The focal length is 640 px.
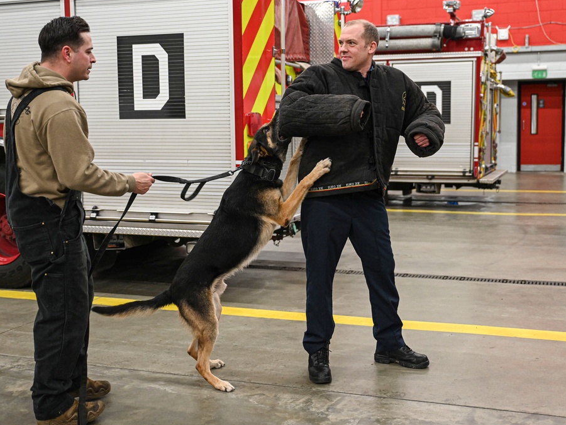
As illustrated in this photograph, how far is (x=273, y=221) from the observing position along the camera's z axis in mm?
3982

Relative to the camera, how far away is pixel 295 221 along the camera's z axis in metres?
5.97

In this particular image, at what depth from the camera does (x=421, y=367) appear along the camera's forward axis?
3.90 metres

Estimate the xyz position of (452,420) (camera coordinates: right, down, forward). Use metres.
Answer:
(0.84, 1.03, 3.20)

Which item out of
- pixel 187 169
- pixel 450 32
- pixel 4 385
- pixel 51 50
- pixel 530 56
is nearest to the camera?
pixel 51 50

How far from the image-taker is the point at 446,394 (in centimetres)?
353

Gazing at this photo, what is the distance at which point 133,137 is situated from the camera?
5610mm

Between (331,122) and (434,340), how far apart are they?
1.84 meters

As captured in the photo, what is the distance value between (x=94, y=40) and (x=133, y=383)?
10.4 feet

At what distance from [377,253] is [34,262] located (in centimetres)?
192

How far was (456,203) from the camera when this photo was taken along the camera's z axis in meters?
12.1

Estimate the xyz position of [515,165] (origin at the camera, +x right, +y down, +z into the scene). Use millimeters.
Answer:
(7051, -1431, 19531)

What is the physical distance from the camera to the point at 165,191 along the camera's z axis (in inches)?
221

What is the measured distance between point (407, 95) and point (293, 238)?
4957mm

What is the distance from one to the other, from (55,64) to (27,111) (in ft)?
0.88

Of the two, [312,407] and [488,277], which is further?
[488,277]

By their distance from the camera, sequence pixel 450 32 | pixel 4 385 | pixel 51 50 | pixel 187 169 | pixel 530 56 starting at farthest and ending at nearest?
1. pixel 530 56
2. pixel 450 32
3. pixel 187 169
4. pixel 4 385
5. pixel 51 50

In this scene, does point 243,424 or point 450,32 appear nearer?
point 243,424

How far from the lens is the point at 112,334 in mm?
4654

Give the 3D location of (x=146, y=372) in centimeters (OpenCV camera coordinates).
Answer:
(-83, 98, 393)

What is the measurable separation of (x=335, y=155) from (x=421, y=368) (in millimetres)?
1394

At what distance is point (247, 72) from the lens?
5.31 metres

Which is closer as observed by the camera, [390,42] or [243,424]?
[243,424]
